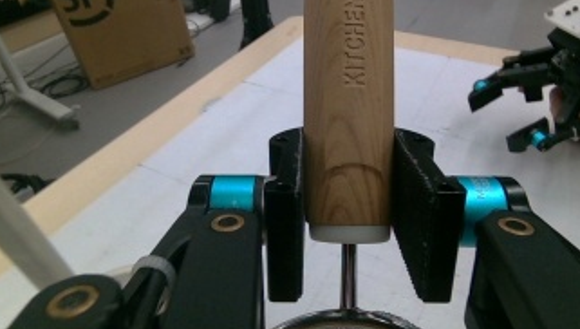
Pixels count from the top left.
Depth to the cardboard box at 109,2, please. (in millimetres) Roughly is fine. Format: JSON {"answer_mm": 1712}
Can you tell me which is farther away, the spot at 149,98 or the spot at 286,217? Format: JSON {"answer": "spot at 149,98"}
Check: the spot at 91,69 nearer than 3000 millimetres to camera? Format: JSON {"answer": true}
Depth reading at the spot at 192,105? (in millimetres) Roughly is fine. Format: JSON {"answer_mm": 579}
